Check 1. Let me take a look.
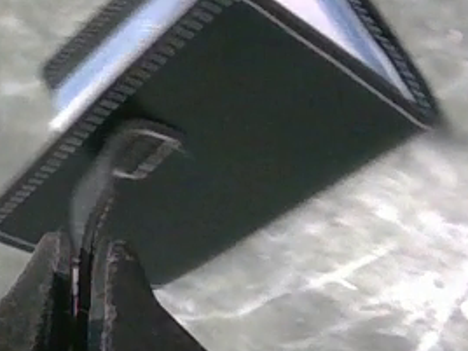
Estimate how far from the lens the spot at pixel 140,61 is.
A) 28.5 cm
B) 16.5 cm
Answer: B)
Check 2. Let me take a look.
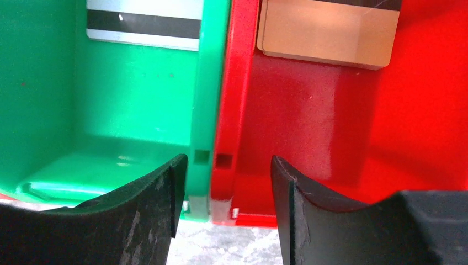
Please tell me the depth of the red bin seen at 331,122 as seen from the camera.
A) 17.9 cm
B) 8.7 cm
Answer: A)
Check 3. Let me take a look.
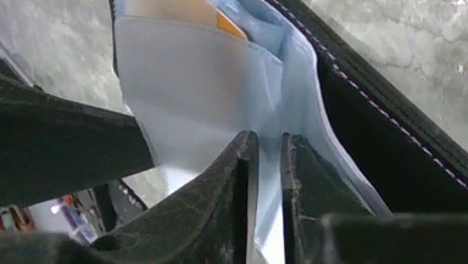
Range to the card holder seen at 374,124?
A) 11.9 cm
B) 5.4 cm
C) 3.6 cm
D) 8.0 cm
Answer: A)
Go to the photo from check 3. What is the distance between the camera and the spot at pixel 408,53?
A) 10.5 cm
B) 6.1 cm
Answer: A)
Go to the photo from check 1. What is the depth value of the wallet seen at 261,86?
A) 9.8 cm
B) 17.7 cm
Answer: B)
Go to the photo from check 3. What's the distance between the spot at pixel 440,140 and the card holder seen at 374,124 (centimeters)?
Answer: 1.6 cm
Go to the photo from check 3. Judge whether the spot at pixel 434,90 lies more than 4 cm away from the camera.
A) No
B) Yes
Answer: B)
